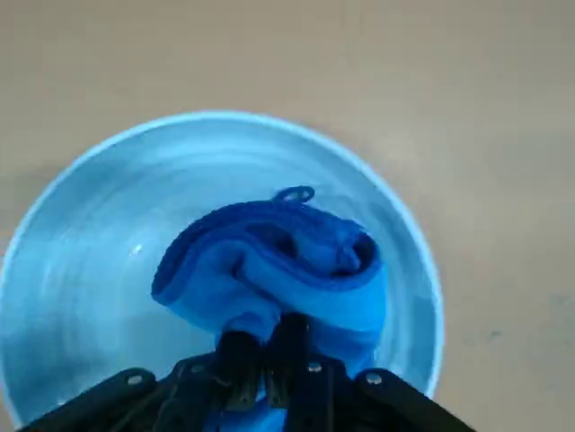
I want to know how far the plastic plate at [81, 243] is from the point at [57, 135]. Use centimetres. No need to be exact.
6
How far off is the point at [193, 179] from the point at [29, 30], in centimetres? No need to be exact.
11
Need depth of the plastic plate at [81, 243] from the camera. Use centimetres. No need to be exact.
16
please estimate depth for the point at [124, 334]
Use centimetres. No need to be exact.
17
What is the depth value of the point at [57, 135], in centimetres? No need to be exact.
17
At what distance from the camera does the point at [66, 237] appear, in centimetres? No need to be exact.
16
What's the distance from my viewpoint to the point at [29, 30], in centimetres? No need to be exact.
16
